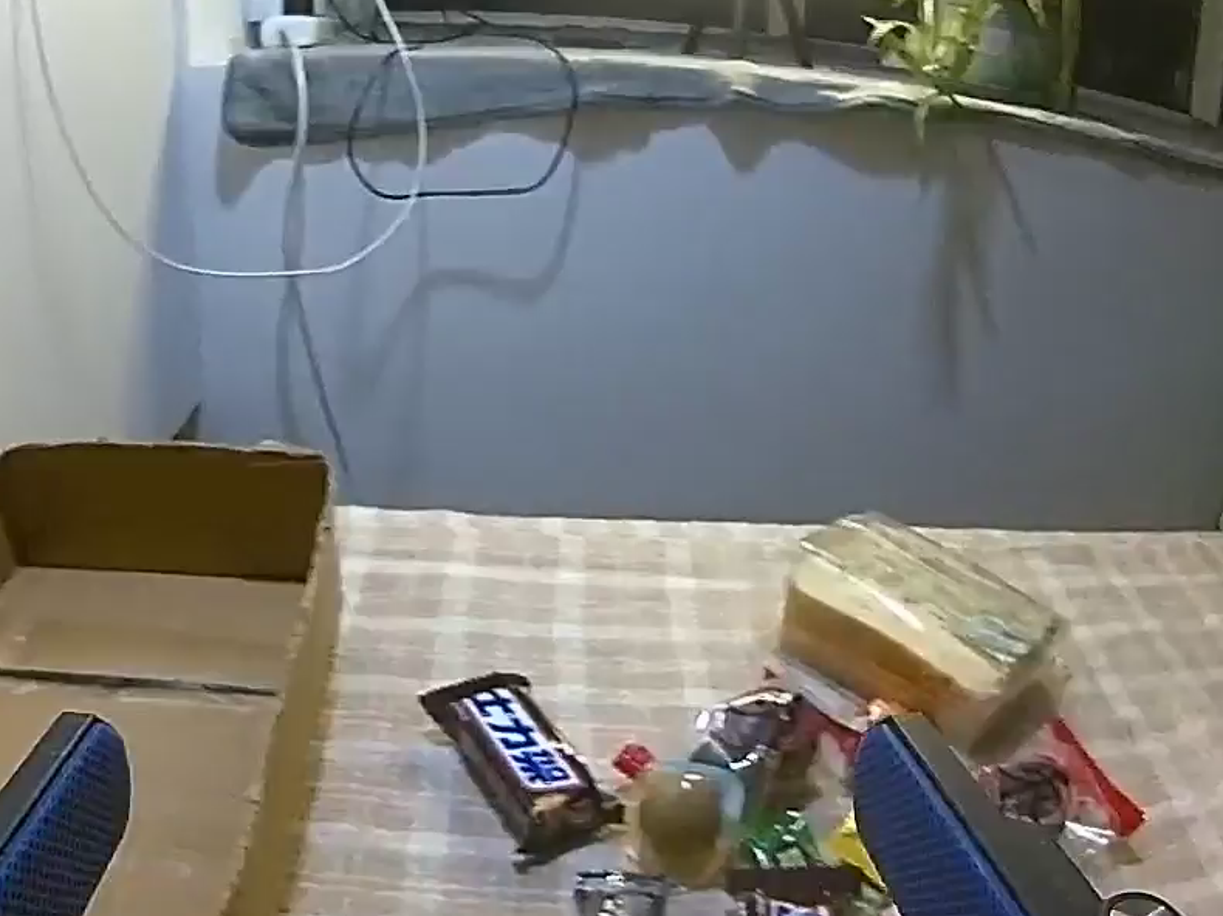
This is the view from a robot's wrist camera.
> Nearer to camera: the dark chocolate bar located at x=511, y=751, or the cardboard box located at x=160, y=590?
The dark chocolate bar.
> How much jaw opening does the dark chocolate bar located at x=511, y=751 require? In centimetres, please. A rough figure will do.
Around 3 cm.
